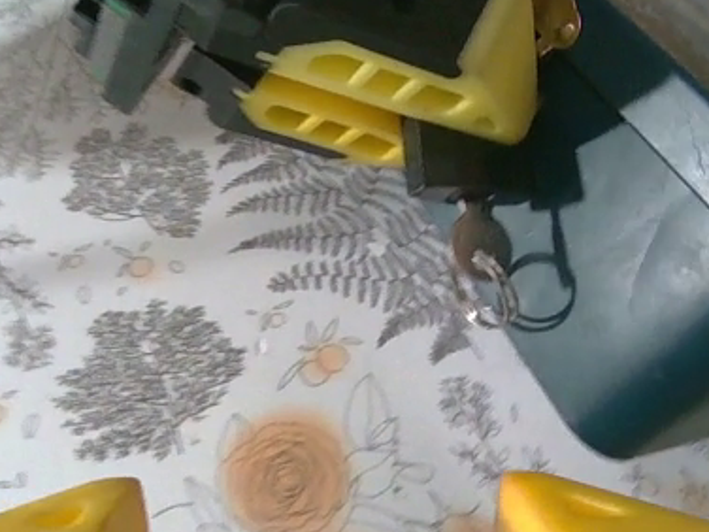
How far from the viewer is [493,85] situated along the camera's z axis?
149 millimetres

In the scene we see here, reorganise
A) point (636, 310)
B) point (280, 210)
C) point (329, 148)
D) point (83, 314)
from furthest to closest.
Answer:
point (280, 210), point (83, 314), point (329, 148), point (636, 310)

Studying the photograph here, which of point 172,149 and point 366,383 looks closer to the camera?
point 366,383

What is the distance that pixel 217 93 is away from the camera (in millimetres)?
165

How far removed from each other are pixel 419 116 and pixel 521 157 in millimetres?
30

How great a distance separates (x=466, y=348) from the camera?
25.7 centimetres

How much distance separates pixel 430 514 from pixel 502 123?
4.86 inches

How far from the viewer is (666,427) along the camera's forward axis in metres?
0.164

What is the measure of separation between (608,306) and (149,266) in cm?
17.2

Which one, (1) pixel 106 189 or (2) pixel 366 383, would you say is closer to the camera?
(2) pixel 366 383

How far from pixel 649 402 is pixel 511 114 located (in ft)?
0.223

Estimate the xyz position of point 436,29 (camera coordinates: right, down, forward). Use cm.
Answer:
(1.5, -4.5, 13.9)

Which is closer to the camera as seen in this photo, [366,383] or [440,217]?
[440,217]

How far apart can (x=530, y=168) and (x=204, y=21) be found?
84 millimetres

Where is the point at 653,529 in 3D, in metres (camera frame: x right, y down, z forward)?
(0.030, 0.026, 0.077)

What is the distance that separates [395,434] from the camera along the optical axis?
238 mm

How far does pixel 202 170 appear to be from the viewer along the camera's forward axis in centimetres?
30.2

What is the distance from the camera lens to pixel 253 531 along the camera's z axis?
221mm

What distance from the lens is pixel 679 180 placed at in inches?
5.93

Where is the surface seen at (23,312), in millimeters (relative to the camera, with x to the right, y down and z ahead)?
(-121, 17, 263)

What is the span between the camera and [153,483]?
0.228 metres

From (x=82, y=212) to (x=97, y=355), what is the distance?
67mm

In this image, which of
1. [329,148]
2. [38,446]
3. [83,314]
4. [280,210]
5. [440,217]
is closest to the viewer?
[329,148]
